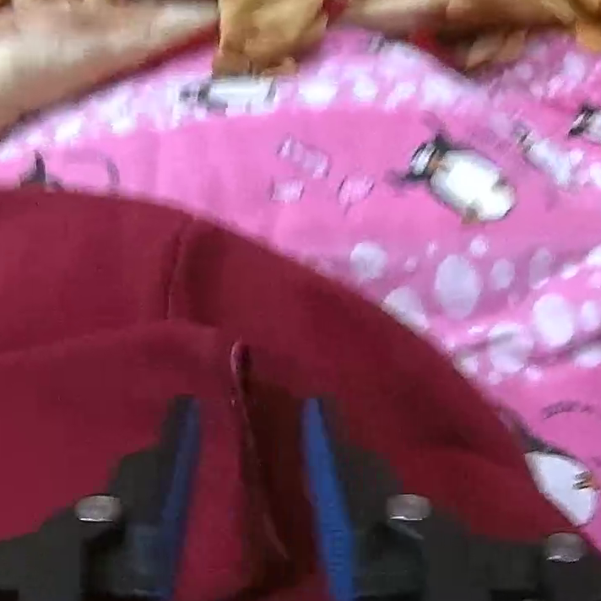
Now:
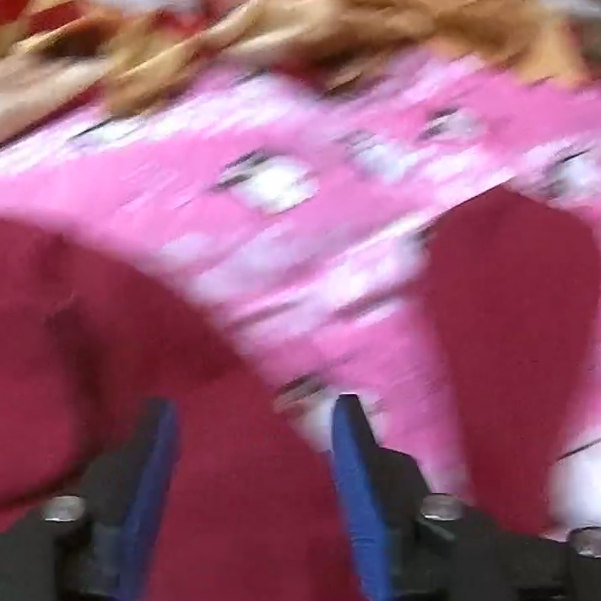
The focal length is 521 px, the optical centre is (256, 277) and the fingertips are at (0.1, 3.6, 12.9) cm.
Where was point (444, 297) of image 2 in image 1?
out of view
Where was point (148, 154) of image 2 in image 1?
[292, 129]
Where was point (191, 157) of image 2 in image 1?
[353, 137]
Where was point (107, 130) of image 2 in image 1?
[226, 92]
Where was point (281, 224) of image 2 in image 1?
[483, 237]
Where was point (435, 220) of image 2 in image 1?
out of view
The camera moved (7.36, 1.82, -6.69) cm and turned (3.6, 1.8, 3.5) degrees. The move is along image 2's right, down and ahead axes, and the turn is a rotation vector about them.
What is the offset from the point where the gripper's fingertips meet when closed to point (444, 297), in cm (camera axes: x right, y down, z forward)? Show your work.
In image 1: out of view, so can't triangulate
Depth ≈ 22.1 cm
Right of the camera ≈ 8.4 cm
Down from the camera ≈ 0.9 cm
Offset = (right, down, depth) − fingertips = (8.4, 0.9, 22.1) − (0.1, 3.6, 12.9) = (8.3, -2.7, 9.2) cm
Would the fingertips close on that exact spot? no
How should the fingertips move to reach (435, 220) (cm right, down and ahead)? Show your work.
In image 1: out of view, so can't triangulate
Depth ≈ 25.6 cm
Right of the camera ≈ 9.2 cm
Down from the camera ≈ -2.9 cm
Offset = (right, down, depth) − fingertips = (9.2, -2.9, 25.6) − (0.1, 3.6, 12.9) = (9.1, -6.5, 12.7) cm
Would the fingertips close on that exact spot? no
